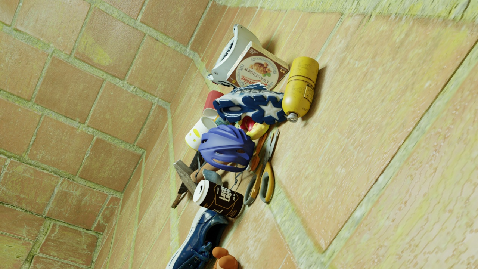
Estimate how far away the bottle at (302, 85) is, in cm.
85.4
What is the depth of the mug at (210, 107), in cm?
152.1
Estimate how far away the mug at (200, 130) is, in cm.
127.0
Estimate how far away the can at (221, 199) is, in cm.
93.7
